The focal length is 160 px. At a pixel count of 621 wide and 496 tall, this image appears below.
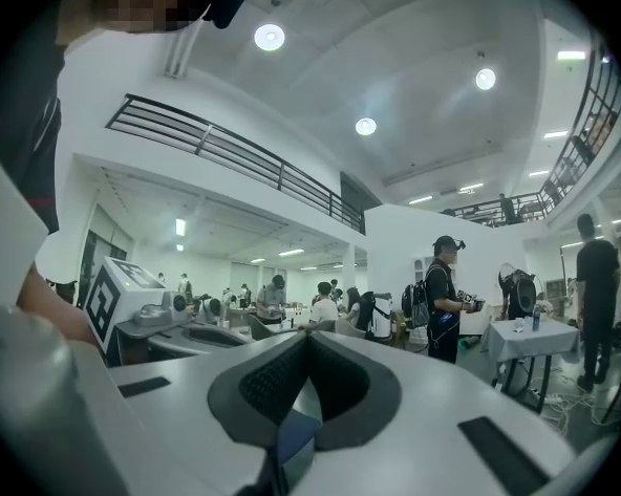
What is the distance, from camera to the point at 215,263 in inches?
244.57

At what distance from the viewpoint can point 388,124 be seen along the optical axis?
14.716 feet

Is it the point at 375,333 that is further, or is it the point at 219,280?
the point at 219,280

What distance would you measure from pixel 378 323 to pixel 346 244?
2.244m

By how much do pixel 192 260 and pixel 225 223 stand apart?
3430mm

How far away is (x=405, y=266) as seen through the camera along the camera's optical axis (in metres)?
4.080

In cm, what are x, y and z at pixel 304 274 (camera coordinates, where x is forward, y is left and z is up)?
(879.1, 32.1, -146.8)

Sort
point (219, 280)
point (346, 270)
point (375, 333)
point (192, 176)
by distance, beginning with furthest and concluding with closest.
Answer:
1. point (219, 280)
2. point (346, 270)
3. point (375, 333)
4. point (192, 176)

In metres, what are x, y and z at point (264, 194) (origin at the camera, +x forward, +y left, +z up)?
(2.710, 0.809, 0.959)

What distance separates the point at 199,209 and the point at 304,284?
670.4cm

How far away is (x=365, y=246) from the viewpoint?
5.052 metres

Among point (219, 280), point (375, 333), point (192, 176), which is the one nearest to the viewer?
point (192, 176)

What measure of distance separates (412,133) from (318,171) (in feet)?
13.501

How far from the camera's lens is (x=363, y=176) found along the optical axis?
630.2 cm

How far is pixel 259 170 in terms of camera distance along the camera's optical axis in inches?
120.70

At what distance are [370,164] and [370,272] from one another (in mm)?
4716

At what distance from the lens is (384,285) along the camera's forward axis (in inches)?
174.50

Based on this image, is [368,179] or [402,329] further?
[368,179]

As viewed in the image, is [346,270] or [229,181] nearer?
[229,181]

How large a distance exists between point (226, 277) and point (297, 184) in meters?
5.180

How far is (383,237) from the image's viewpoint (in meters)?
4.796

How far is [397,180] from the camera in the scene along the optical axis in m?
7.242

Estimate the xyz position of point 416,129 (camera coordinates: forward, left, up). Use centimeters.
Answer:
(449.9, -391.4, 438.7)
